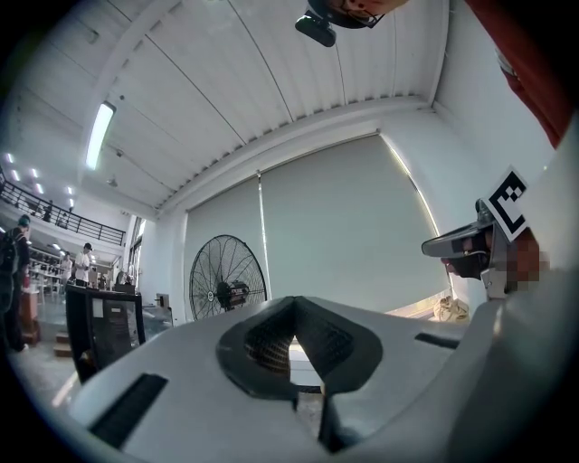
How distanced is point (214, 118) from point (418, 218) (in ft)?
8.145

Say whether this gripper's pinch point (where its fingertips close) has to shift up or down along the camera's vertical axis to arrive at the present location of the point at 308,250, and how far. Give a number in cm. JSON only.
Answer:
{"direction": "down", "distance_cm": 15.8}

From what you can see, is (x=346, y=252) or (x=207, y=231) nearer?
(x=346, y=252)

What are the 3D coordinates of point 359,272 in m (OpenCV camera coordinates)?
(0.607, 0.390, 1.105)

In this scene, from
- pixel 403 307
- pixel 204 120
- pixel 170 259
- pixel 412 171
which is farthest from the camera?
pixel 170 259

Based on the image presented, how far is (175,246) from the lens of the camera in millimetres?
1985

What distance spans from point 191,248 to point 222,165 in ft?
4.770

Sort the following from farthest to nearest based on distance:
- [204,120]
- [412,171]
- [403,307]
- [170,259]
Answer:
[170,259], [204,120], [412,171], [403,307]

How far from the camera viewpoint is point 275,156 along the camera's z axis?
169.2cm

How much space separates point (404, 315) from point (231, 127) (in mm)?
2865

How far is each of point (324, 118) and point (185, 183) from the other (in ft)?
8.319

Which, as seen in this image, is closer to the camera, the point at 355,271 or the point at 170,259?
the point at 355,271

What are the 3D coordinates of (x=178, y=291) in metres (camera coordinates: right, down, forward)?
(-1.850, 1.044, 1.773)

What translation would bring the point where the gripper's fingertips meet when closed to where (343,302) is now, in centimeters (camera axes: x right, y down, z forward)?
(45.6, 60.0, 97.0)

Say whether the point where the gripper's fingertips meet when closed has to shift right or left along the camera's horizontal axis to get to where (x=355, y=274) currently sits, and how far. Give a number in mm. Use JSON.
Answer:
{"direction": "right", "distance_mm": 569}

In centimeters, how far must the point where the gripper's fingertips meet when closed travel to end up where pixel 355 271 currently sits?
120.5

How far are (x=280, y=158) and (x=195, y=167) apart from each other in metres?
1.434

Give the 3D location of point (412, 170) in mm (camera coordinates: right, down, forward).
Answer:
(1285, -618, 1105)

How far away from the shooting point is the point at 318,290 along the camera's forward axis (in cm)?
118.3

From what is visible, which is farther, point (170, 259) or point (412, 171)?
point (170, 259)

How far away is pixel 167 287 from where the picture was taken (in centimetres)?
173.3

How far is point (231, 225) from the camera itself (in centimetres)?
179.0

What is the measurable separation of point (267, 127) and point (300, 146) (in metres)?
0.532

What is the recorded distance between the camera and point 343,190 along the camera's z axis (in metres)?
1.373

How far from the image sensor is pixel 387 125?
3.991 feet

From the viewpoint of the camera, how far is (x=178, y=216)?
2208 millimetres

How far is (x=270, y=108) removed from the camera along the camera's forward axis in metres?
1.319
